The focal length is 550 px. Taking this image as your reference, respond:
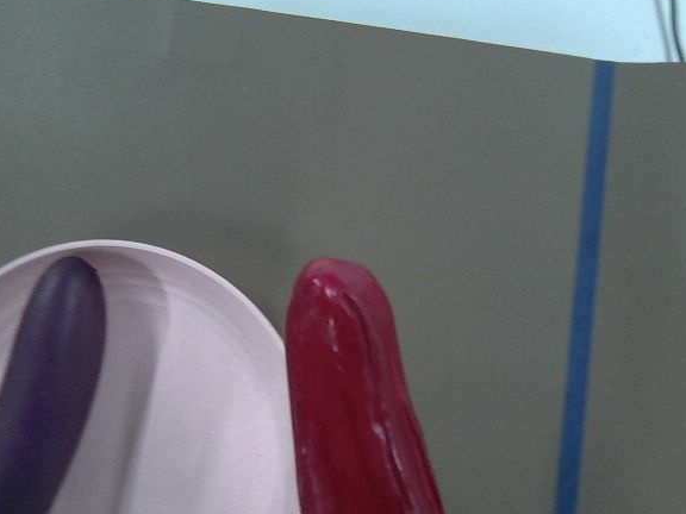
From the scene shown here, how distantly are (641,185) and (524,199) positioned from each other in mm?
60

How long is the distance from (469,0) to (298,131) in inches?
5.22

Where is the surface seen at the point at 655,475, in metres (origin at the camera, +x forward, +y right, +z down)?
(0.263, 0.148, 0.104)

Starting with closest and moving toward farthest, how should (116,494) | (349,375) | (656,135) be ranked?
(349,375) < (116,494) < (656,135)

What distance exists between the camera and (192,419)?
268mm

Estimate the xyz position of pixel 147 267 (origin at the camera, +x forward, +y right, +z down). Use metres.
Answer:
(0.266, -0.095, 0.005)

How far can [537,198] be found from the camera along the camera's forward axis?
0.919 ft

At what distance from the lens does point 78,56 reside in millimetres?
298

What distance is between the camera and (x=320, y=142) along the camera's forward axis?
28.7cm

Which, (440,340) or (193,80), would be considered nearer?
(440,340)

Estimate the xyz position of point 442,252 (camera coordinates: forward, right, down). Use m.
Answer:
(0.278, 0.050, -0.002)

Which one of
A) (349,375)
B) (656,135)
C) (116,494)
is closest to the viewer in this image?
(349,375)

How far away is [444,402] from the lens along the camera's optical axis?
0.27 m

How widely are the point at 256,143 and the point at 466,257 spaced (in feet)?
0.40

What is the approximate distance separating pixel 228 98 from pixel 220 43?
0.03m

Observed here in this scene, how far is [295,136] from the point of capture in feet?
0.95

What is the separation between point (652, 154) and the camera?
283 mm

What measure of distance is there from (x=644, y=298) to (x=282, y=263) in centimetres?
18.0

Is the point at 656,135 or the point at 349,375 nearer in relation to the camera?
the point at 349,375

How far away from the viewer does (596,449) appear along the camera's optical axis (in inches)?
10.46

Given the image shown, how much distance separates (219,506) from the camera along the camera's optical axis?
26.0 centimetres

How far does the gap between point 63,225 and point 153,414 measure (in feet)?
0.36

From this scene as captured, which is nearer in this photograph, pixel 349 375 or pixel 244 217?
pixel 349 375
